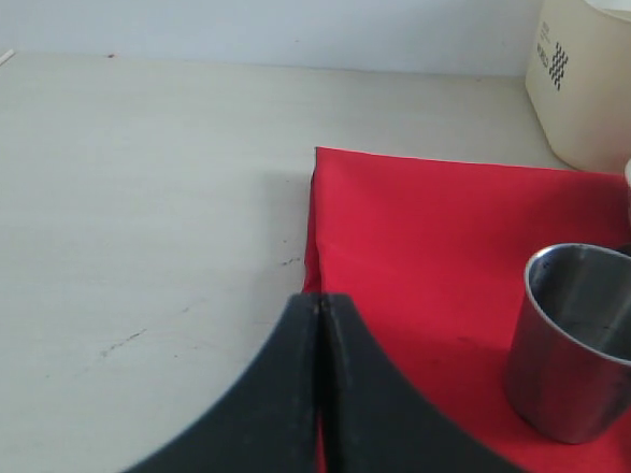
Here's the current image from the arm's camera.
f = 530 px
Q1. Which image direction, right or left, takes a centred tool toward the cup? Answer in JSON.
A1. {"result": "right"}

Q2. Which way should the camera pan to push the cup further from the centre of the view, right or left? Answer in JSON.
A2. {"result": "left"}

